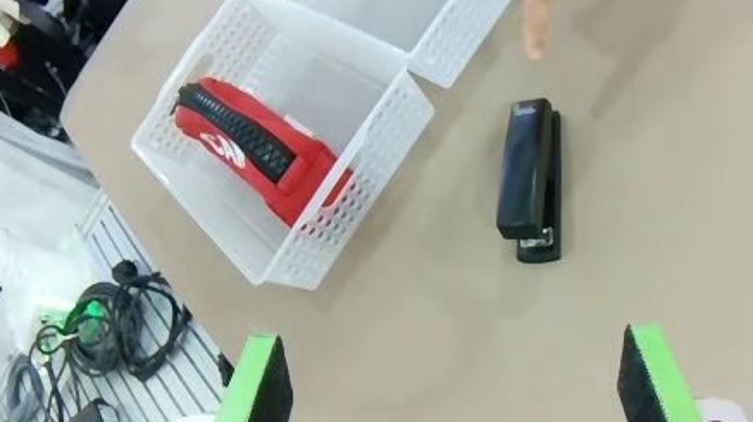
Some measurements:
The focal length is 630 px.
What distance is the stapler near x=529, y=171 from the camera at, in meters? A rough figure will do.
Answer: 0.43 meters
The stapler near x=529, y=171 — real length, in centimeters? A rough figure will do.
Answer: 12 centimeters
